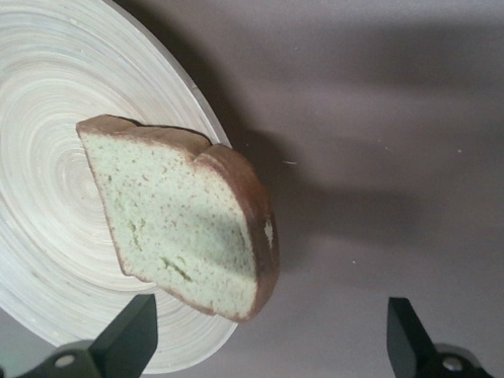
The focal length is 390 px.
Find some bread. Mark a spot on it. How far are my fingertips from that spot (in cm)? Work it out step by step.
Where the fingertips would meet: at (275, 306), depth ≈ 16.4 cm
Bread: at (177, 223), depth ≈ 22.5 cm
Ahead = object depth − fingertip depth = 22.5 − 16.4 = 6.1 cm
Right of the fingertips ≈ -6.0 cm
Down from the fingertips ≈ -2.5 cm
Distance = √(ahead² + right² + down²) = √(6.1² + (-6.0)² + (-2.5)²) = 8.9 cm
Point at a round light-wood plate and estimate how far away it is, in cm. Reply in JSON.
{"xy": [36, 173], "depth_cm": 31.2}
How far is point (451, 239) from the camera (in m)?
0.231
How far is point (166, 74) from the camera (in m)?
0.207
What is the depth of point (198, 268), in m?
0.231
